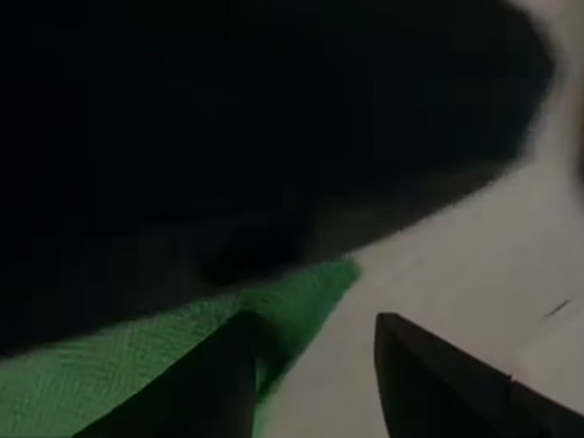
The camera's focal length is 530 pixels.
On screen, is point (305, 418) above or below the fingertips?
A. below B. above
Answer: A
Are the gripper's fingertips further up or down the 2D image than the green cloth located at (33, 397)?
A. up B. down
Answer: A
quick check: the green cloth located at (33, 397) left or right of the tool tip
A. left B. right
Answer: A
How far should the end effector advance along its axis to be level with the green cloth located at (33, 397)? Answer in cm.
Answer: 1.0 cm.
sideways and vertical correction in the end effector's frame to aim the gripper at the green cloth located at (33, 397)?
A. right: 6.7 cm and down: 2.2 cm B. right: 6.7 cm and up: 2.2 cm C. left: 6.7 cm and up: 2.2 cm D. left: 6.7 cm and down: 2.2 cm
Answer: D
